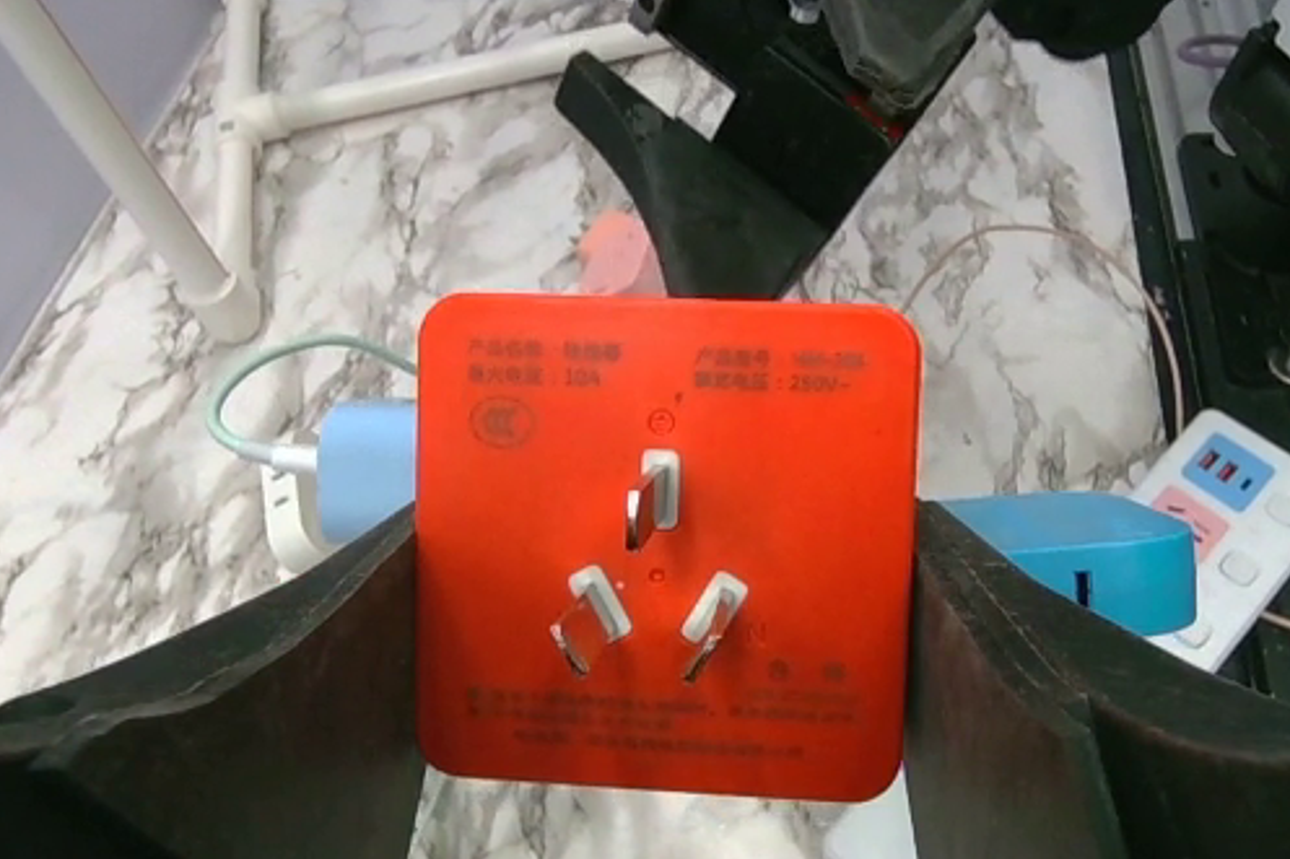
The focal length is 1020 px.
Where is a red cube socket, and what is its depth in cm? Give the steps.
Pixel: (668, 483)
Opposite edges: (419, 536), (909, 555)
Size in the image = √((909 − 419)² + (555 − 536)²) = 490 px
True size ≈ 5.9 cm
Depth = focal length × true size / size in the image = 1020 × 5.9 / 490 = 12.3 cm
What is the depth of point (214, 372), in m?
0.631
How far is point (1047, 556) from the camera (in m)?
0.163
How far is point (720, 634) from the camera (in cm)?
11.8
